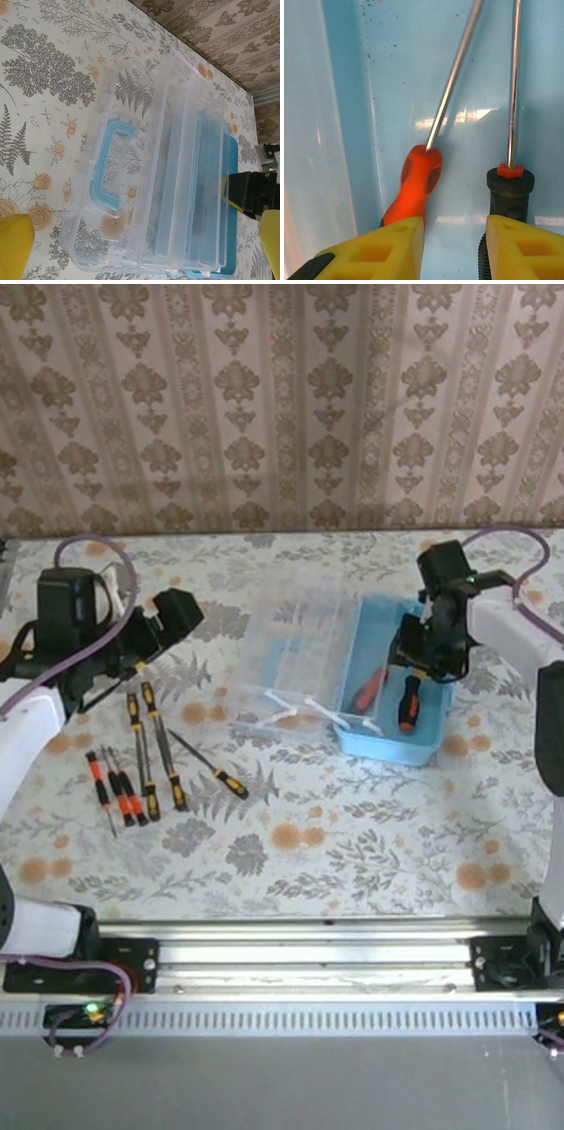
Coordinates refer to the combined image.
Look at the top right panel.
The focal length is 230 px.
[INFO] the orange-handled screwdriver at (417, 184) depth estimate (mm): 131
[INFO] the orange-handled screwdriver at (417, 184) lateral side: left
